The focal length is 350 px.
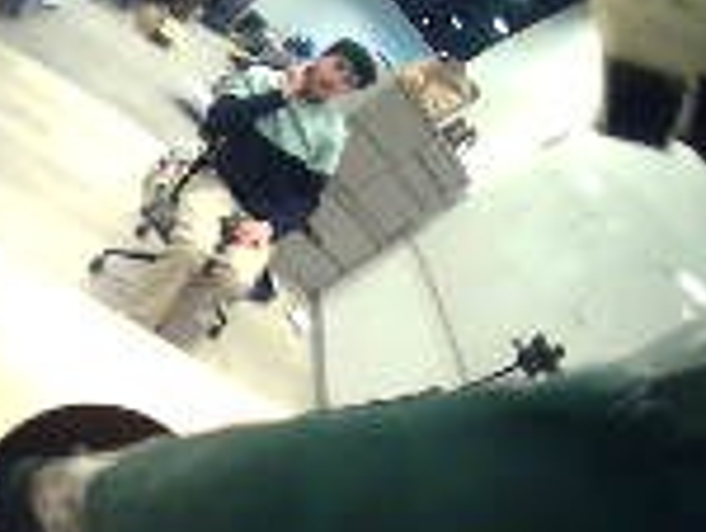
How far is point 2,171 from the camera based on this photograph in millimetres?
1073

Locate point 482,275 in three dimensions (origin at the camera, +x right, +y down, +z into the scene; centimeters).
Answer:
(68.3, 2.5, 192.4)

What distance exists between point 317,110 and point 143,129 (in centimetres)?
160.2

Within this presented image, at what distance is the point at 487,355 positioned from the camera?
160.3cm

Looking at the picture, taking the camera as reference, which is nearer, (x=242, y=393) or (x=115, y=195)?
(x=242, y=393)

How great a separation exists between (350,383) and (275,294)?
2.424ft

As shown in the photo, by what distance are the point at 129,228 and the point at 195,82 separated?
9.199 ft

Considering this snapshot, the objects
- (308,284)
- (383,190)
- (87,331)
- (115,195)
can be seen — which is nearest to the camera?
(87,331)

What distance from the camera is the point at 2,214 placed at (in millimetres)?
982

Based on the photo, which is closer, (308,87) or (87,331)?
(87,331)

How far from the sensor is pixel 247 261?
1.154m

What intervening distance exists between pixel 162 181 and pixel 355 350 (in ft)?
4.888

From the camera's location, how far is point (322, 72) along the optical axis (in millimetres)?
1218

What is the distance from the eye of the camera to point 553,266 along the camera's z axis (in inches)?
66.03

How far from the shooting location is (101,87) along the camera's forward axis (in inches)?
82.90

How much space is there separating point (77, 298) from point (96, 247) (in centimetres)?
122.1

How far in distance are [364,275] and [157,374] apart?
2167 millimetres

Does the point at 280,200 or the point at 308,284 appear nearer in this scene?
the point at 280,200

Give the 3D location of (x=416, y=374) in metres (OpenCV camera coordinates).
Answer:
(0.339, 0.530, 1.774)

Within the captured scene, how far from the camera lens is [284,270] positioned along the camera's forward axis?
8.495 feet

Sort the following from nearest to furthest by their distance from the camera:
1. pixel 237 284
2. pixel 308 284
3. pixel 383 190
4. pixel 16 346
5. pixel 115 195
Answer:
pixel 16 346 → pixel 237 284 → pixel 115 195 → pixel 383 190 → pixel 308 284

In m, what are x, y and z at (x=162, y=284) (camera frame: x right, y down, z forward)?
(-0.578, 0.031, 0.995)

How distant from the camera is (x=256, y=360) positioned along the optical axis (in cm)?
177.3
